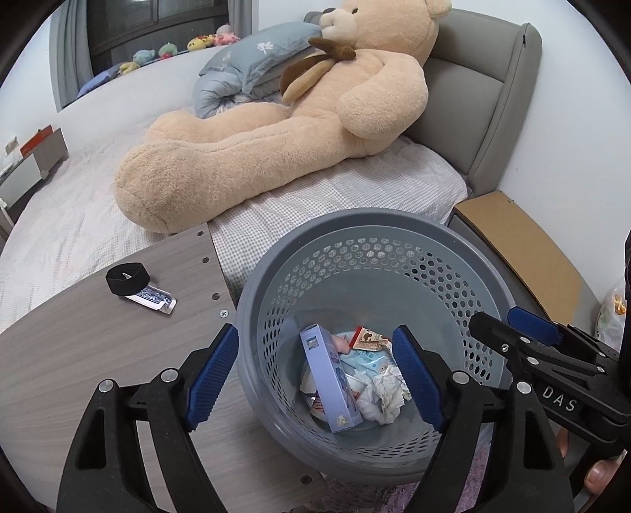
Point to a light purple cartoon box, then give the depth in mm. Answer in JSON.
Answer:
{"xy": [331, 379], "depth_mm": 286}

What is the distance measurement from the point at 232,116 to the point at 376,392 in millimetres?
754

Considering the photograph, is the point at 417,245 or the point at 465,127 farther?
the point at 465,127

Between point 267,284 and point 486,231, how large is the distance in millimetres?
608

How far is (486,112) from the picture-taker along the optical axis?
0.488 metres

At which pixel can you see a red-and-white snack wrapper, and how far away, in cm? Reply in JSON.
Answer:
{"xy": [369, 339], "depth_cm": 38.8}

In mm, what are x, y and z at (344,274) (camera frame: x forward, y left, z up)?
(320, -37, -14)

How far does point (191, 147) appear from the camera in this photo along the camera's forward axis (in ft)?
1.151

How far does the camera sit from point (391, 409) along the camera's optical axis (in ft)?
1.024

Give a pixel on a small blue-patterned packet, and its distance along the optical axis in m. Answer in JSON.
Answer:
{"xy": [154, 300], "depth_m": 0.192}

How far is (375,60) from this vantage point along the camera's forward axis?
465mm

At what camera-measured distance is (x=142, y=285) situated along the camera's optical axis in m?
0.198

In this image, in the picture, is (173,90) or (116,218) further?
(173,90)

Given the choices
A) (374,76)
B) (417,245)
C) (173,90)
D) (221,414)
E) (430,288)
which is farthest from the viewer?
(173,90)

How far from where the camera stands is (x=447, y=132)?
0.629m

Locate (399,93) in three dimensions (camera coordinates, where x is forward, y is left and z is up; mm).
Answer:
(393, -175, 359)

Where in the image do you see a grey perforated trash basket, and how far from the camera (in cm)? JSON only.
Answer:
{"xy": [465, 253], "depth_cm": 23.2}

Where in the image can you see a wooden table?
(79, 336)

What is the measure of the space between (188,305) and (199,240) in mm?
89

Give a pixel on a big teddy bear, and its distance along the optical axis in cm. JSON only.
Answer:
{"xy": [296, 130], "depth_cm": 46.7}

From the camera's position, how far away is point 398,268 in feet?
1.014

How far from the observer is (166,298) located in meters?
0.197

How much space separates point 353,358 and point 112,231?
0.590 meters
